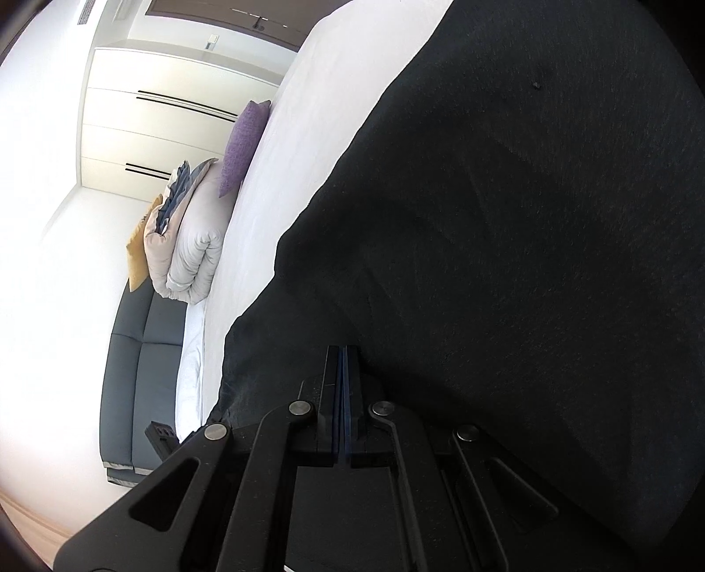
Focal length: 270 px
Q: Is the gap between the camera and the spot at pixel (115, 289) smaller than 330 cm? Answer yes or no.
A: Yes.
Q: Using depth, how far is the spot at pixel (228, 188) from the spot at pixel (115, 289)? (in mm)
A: It's about 1769 mm.
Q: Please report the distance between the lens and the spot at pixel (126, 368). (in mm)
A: Close to 1319 mm.
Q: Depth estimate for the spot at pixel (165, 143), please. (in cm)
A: It's about 190.1 cm away.
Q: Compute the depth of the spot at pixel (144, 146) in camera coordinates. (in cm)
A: About 185.1 cm.
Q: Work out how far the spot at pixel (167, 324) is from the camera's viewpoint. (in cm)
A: The depth is 167.3 cm.
